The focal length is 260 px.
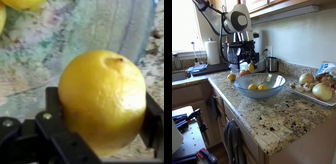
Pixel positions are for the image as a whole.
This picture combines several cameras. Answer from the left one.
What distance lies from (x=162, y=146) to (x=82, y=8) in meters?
0.198

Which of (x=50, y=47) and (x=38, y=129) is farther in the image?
(x=50, y=47)

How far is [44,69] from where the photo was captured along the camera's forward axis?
1.039 feet

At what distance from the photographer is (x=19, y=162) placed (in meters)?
0.116

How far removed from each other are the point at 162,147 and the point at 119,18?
133mm

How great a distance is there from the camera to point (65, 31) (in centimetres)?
29.5

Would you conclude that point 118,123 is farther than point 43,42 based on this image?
No

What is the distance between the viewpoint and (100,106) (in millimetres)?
130

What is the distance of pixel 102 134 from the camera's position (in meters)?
0.134

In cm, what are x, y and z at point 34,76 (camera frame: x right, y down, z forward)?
(-6.1, -0.7, 32.1)

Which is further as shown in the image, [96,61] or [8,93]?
[8,93]

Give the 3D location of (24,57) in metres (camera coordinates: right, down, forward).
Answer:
(-0.071, -0.030, 0.309)

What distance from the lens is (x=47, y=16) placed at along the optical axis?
28.6cm

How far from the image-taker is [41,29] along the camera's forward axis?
0.293m

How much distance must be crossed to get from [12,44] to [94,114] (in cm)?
20.1

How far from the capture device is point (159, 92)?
34.6 centimetres

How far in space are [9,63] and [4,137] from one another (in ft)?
0.728

